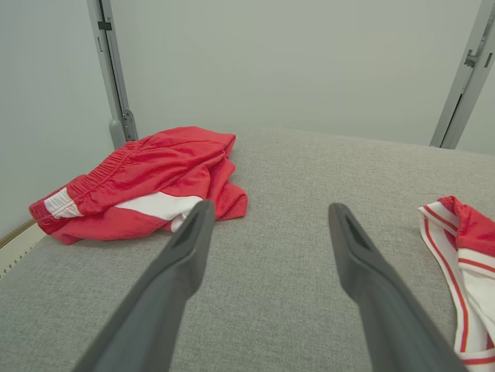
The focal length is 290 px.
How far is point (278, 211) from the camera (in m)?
0.311
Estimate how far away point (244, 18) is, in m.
0.759
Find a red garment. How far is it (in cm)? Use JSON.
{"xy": [133, 198], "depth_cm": 28.5}
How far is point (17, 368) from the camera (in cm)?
19.1
